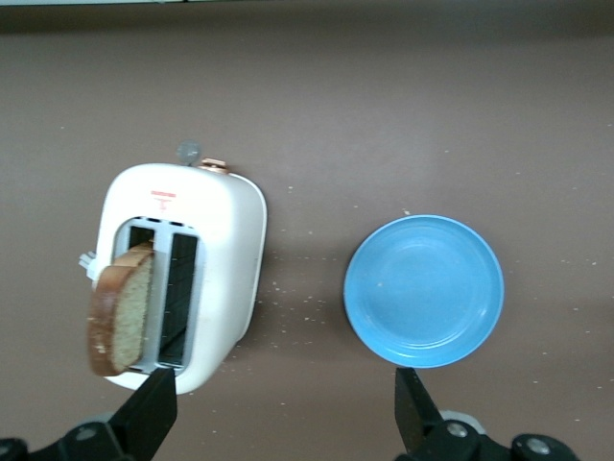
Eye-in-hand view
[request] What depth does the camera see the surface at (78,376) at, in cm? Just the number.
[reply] 53.2
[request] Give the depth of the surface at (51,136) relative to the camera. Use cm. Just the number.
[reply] 50.0
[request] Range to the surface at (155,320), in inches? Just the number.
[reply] 13.8
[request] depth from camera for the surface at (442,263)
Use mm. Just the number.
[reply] 482
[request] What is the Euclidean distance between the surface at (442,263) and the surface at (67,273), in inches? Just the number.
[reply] 20.2
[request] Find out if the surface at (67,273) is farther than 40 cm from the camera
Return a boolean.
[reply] true
